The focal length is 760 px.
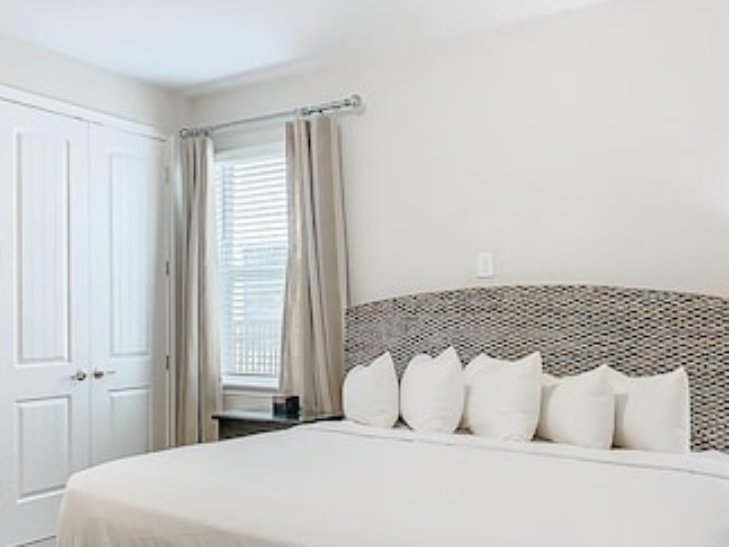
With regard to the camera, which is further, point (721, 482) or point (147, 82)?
point (147, 82)

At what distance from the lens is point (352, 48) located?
4.16 m

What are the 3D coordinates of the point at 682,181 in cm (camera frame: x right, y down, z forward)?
(137, -39, 341)

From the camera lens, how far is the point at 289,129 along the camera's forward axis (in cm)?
438

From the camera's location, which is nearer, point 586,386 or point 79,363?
point 586,386

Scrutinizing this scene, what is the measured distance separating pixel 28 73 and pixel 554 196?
2.80 metres

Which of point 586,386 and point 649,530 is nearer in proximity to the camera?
point 649,530

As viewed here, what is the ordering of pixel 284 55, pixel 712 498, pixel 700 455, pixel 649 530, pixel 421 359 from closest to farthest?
pixel 649 530, pixel 712 498, pixel 700 455, pixel 421 359, pixel 284 55

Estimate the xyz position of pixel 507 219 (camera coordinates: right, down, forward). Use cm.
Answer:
(70, -26, 381)

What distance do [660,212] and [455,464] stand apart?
64.5 inches

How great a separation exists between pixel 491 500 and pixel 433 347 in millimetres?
1752

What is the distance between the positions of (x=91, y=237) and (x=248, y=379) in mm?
1280

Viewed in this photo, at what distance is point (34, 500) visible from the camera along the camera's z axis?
12.9 ft

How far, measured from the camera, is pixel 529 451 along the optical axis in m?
2.81

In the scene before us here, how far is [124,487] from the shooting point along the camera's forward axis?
219 centimetres

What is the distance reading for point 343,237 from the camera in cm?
421

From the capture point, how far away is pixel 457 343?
12.0ft

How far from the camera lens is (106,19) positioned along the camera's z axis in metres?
3.68

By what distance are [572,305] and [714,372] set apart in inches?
24.9

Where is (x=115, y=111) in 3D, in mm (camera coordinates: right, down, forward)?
(-1495, -962, 4509)

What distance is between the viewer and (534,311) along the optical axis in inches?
138

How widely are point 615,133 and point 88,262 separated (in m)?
2.88

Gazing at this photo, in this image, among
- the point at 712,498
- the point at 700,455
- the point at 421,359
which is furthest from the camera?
the point at 421,359
